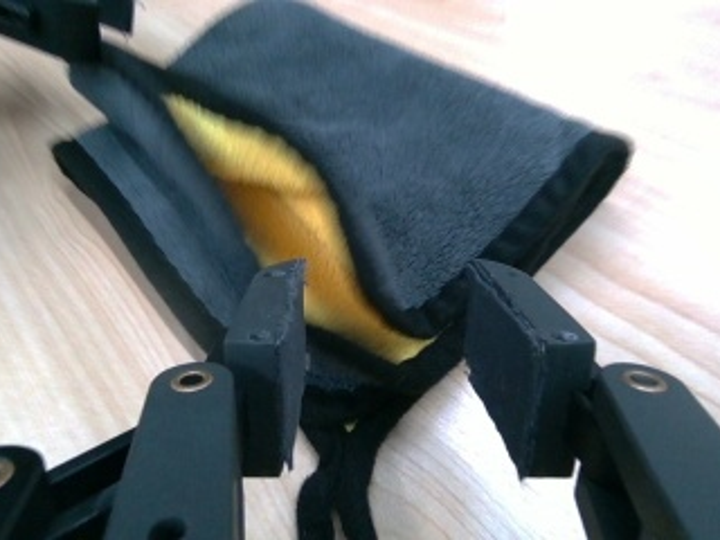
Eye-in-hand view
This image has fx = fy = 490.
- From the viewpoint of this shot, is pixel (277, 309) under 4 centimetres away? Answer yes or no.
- no
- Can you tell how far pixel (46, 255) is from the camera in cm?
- about 19.8 centimetres
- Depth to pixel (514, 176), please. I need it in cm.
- about 16.3 centimetres
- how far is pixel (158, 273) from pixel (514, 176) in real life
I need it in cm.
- about 12.9 centimetres
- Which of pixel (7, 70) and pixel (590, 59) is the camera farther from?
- pixel (7, 70)
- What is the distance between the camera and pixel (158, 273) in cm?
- about 17.6 centimetres
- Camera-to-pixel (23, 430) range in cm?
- about 15.4 centimetres
